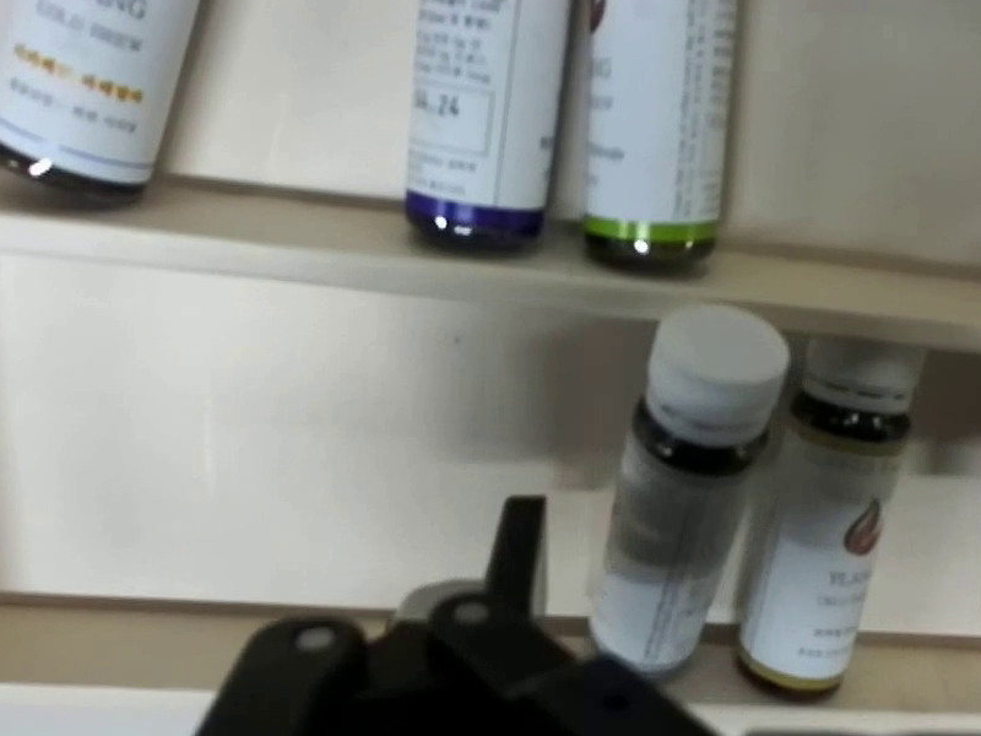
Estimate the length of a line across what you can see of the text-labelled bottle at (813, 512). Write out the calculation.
True size ≈ 2.3 cm
Opposite edges: (773, 502), (882, 529)
Size in the image = √((882 - 773)² + (529 - 502)²) = 112 px
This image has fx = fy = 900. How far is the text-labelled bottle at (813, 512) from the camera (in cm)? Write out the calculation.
Depth = focal length × true size / size in the image = 900 × 2.3 / 112 = 18.5 cm
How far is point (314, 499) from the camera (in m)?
0.19
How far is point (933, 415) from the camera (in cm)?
19.5
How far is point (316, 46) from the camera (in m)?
0.15
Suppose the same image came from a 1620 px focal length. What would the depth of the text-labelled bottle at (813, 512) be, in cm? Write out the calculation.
Depth = focal length × true size / size in the image = 1620 × 2.3 / 112 = 33.3 cm
